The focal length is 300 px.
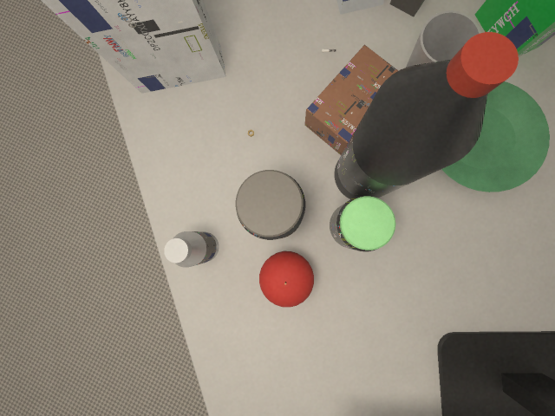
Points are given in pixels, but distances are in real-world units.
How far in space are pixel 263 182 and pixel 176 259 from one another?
0.143m

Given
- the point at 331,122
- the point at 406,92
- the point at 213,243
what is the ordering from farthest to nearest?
the point at 213,243 > the point at 331,122 > the point at 406,92

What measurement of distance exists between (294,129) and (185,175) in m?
0.194

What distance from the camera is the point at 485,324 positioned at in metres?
0.439

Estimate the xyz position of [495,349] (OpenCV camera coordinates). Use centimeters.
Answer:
(31.3, 20.3, 42.6)

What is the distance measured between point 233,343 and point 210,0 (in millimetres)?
574

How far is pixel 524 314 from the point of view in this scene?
43.7 cm

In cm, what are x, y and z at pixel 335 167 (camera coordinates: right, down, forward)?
(9.2, -6.4, 47.2)

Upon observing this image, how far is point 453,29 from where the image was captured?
15.96 inches

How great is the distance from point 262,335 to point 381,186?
290 millimetres

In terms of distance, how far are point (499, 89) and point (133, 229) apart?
113.5 cm

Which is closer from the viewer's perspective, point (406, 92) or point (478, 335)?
point (406, 92)

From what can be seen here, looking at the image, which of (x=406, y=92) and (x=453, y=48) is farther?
(x=453, y=48)

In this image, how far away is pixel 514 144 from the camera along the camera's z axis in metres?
0.457

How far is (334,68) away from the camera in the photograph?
490 mm

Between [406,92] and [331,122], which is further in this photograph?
[331,122]

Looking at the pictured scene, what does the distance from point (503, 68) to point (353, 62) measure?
295mm

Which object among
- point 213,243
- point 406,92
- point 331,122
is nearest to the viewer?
point 406,92

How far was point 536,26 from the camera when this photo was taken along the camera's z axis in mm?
403

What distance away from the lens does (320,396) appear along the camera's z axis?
17.48 inches

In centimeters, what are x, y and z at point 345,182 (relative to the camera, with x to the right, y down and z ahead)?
(9.3, -3.5, 40.7)

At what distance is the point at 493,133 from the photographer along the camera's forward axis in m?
0.460

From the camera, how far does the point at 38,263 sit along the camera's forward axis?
1.130 metres
